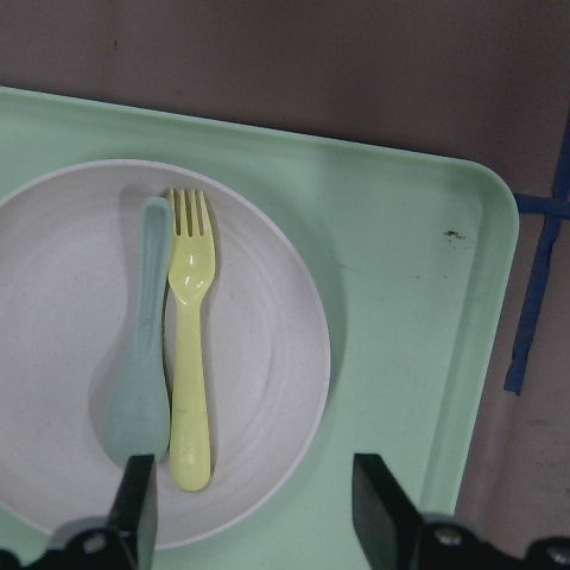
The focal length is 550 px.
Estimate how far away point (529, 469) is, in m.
0.319
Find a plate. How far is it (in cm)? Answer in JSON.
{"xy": [29, 329], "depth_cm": 29.4}
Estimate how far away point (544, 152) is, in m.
0.294
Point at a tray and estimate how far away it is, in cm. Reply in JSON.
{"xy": [404, 236], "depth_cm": 29.7}
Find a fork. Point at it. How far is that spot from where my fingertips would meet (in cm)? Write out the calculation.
Where the fingertips would meet: pixel (253, 483), depth ≈ 16.0 cm
Fork: pixel (192, 260), depth ≈ 28.5 cm
Forward = object depth - fingertip depth = 28.5 - 16.0 = 12.5 cm
Right of the fingertips ≈ -2.2 cm
Down from the fingertips ≈ -7.0 cm
Straight-line distance = sqrt(forward^2 + right^2 + down^2) = sqrt(12.5^2 + (-2.2)^2 + (-7.0)^2) = 14.5 cm
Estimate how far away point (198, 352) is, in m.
0.291
